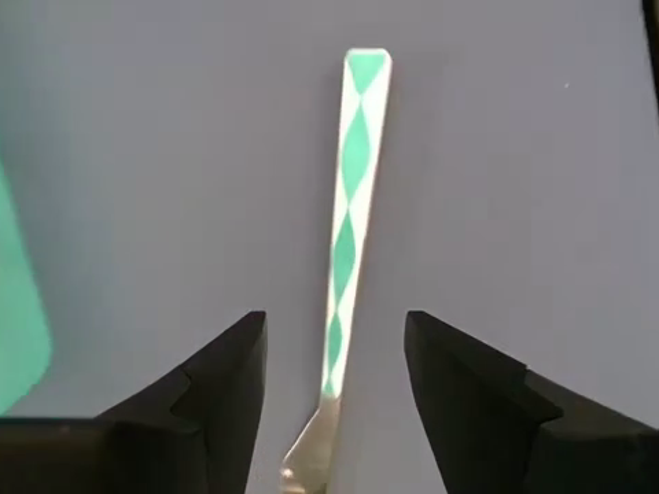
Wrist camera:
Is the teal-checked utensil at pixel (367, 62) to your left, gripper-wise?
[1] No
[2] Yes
1
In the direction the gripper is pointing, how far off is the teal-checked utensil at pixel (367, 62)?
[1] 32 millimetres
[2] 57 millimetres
2
